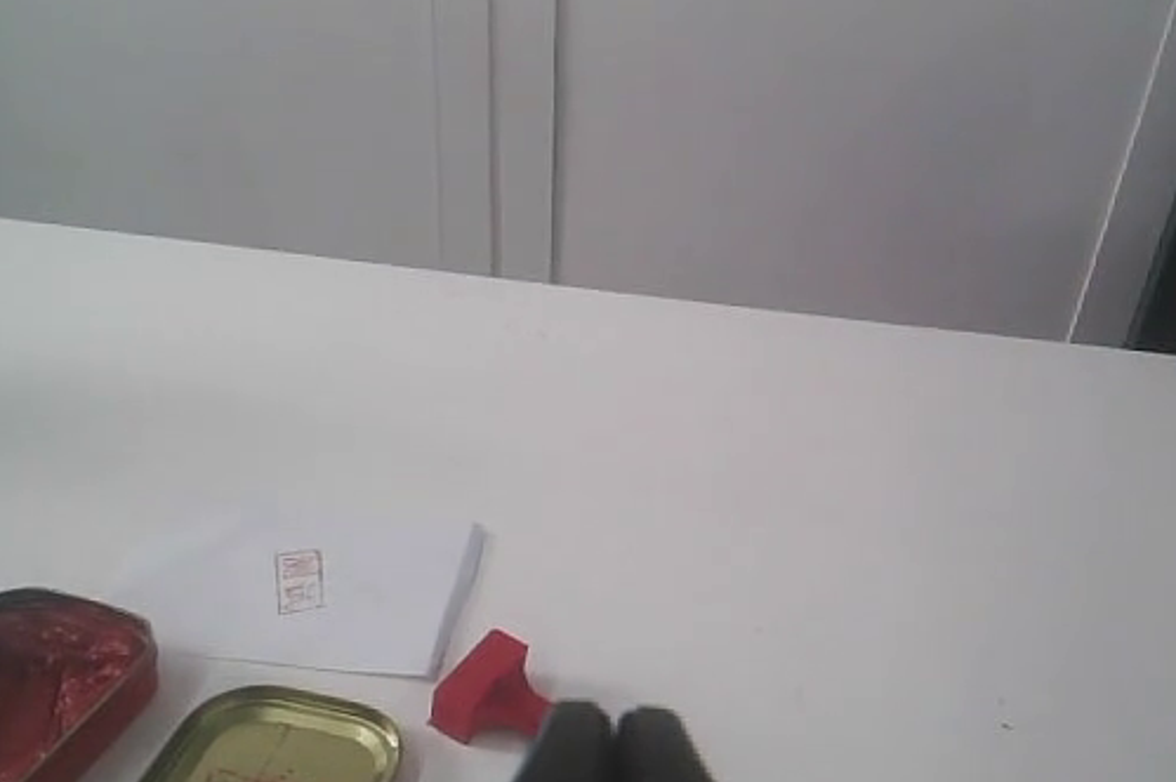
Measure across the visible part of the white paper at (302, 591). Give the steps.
Real size ≈ 15.2 cm
Edge pixels: (117, 582), (463, 600)
Size in the image = √((463 - 117)² + (600 - 582)²) = 346 px
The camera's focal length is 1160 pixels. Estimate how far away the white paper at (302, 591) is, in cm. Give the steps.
Distance = focal length × real size / size in the image = 1160 × 15.2 / 346 = 51.0 cm
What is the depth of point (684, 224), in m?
1.000
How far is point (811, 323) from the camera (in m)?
0.739
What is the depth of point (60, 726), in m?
0.439
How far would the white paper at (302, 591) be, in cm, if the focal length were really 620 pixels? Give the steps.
Distance = focal length × real size / size in the image = 620 × 15.2 / 346 = 27.2 cm
